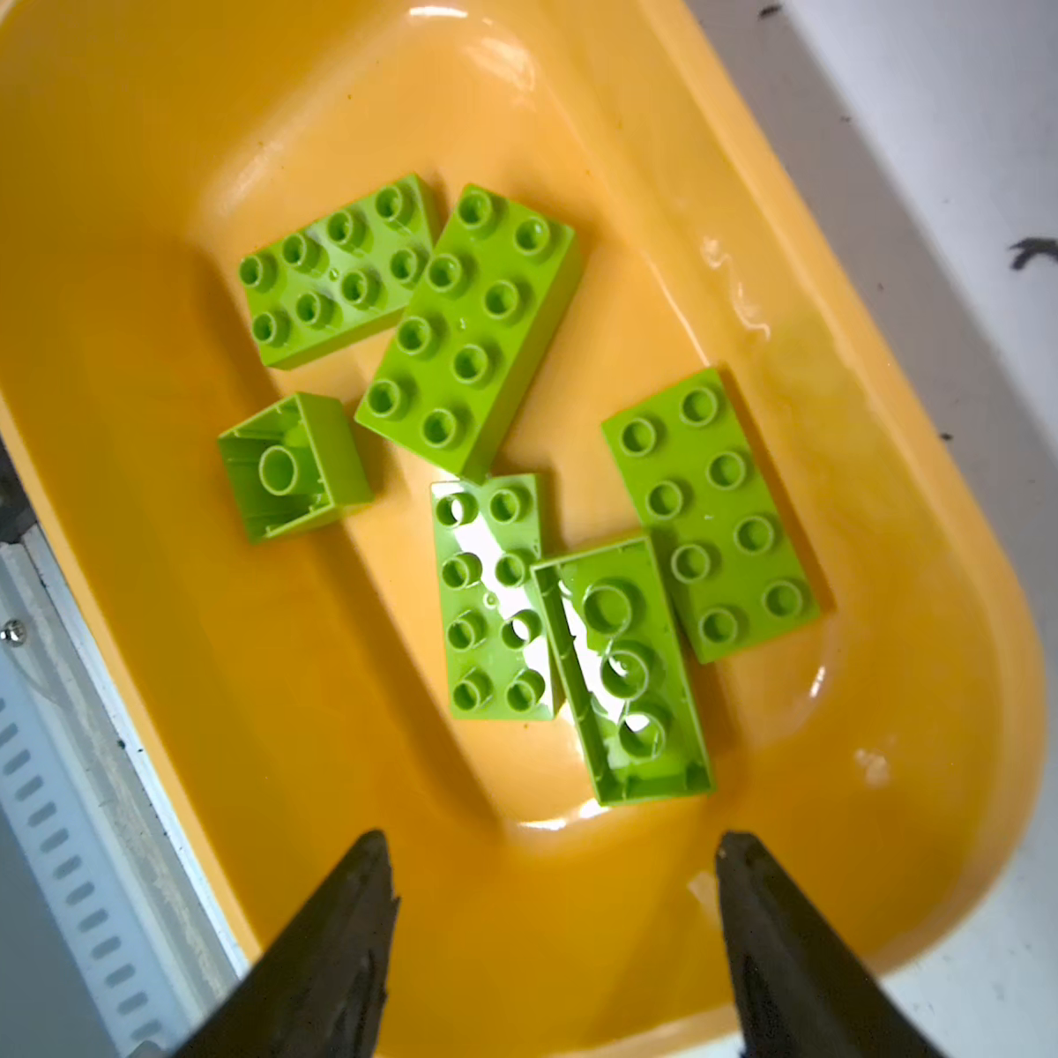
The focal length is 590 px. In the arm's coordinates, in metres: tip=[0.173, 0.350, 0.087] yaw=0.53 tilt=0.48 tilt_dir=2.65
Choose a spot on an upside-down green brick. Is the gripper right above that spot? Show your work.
Upside-down green brick: at (634, 669)
Where the gripper would land: (605, 719)
Gap right in the image ≈ 0.008 m
Gap up in the image ≈ 0.014 m
Image right, in the arm's axes = (cos(yaw), sin(yaw)) = (cos(0.53), sin(0.53)) = (0.863, 0.506)
Image up, in the arm's axes = (-sin(yaw), cos(yaw)) = (-0.506, 0.863)
Move = gap right · image right + gap up · image up = 0.008 · (0.863, 0.506) + 0.014 · (-0.506, 0.863) = (0.000, 0.016) m
Target = tip + move = (0.173, 0.350) + (0.000, 0.016) = (0.173, 0.366) m
Distance to move = √(0.000² + 0.016²) = 0.016 m
Lined up (within 0.02 m)? 0.016 < 0.02, so yes
